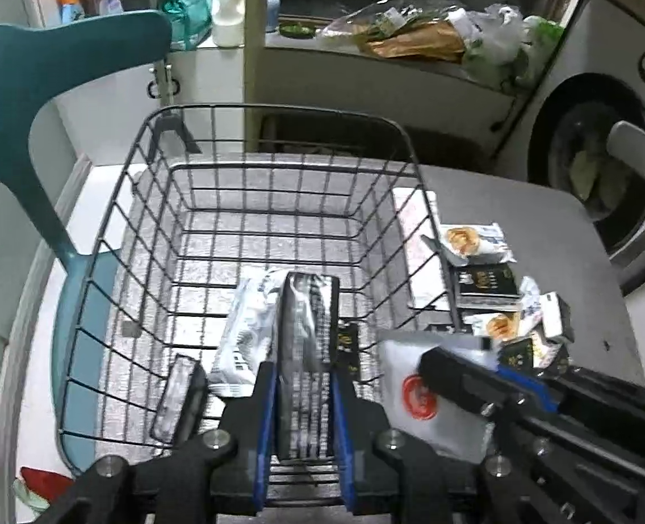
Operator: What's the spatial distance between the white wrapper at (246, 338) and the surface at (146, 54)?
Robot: Approx. 285 millimetres.
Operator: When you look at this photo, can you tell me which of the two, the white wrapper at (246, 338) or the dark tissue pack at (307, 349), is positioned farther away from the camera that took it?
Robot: The white wrapper.
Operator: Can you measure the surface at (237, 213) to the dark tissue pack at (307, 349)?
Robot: Approx. 268 millimetres.
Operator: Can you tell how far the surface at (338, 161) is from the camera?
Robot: Approx. 408 millimetres.
